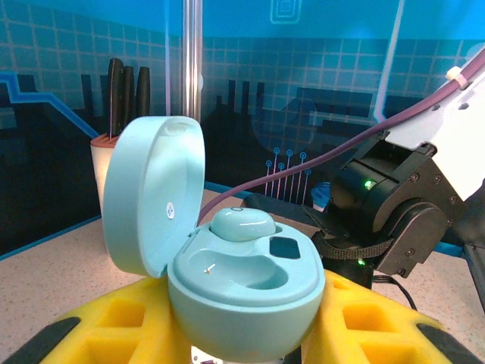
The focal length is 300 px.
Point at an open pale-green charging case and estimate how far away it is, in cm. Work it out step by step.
Location: (242, 292)
Edges: (114, 150), (300, 342)
Span in pixels = √((300 - 114)² + (342 - 150)²) = 267 px
Physical span ≈ 5.7 cm
Distance = focal length × physical span / span in pixels = 300 × 5.7 / 267 = 6.4 cm
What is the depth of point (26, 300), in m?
0.405
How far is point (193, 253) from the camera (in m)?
0.074
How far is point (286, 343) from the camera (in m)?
0.063
